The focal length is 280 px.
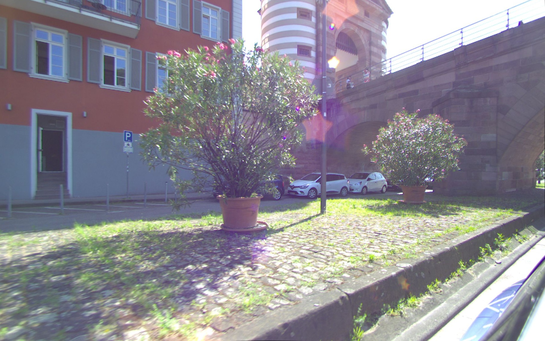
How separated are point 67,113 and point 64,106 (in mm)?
329

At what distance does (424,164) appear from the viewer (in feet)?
27.8

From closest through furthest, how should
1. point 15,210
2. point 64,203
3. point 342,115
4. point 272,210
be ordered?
point 272,210
point 15,210
point 64,203
point 342,115

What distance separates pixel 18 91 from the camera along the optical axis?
40.0 ft

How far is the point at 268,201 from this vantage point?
46.9 ft

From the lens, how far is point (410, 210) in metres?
7.31

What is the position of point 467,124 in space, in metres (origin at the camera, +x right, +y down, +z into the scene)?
(8.81, -1.80, 12.48)

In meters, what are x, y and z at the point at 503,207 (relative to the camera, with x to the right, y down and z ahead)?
(6.62, 1.08, 7.95)

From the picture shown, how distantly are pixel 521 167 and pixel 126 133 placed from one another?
1975 cm

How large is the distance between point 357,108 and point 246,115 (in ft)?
48.3

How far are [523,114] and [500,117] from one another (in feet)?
2.54

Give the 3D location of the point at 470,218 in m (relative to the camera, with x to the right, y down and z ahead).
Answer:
(4.24, 1.04, 5.93)

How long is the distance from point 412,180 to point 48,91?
50.8 ft

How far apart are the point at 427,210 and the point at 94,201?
42.1 ft

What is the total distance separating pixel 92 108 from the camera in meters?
13.8

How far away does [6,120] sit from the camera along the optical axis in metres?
11.9

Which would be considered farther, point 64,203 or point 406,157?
point 64,203

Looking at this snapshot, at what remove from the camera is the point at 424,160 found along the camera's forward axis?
28.5 ft

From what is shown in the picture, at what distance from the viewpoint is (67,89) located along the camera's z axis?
521 inches

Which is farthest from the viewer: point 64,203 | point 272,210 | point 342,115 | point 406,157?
point 342,115

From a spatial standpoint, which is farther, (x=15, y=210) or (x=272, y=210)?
(x=15, y=210)

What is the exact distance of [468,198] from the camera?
1065 centimetres

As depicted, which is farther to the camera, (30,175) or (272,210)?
(30,175)
